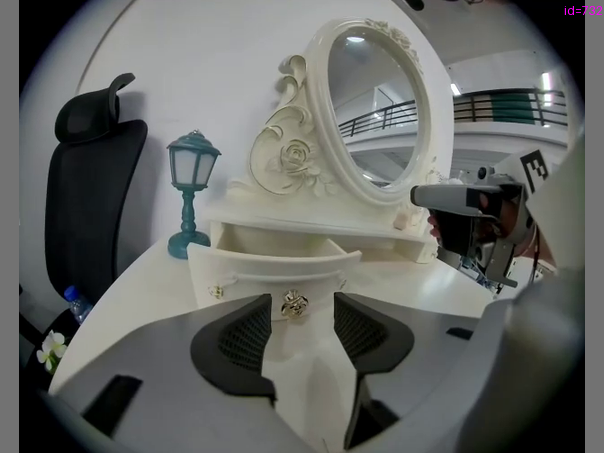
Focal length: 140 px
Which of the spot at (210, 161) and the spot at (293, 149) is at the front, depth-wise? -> the spot at (210, 161)
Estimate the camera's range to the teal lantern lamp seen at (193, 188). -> 0.160 m
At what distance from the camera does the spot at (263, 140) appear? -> 0.223 m
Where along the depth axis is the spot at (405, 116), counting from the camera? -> 2.632 m
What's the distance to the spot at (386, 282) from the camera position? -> 0.236 m
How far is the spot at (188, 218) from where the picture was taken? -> 0.178 m
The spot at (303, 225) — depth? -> 0.163 m
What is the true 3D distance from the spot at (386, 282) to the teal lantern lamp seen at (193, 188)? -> 0.374 m
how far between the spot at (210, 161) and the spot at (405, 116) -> 4.957 m
